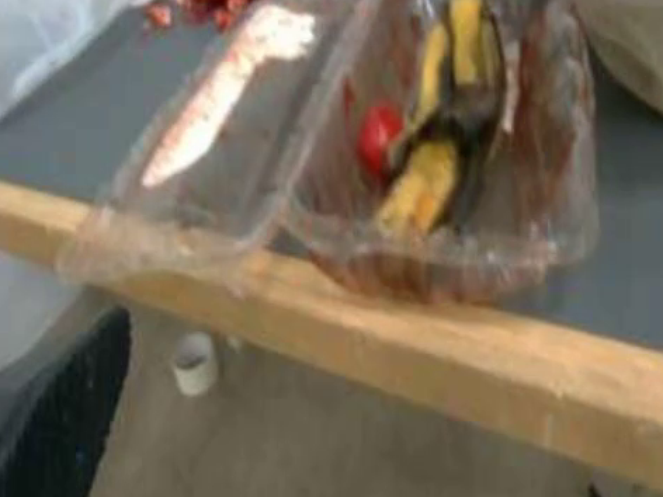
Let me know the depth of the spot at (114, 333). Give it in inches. 4.5 inches.
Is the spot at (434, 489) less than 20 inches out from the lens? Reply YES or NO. NO.
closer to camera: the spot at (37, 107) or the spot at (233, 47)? The spot at (233, 47).
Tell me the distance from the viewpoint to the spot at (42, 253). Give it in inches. 13.1 inches.
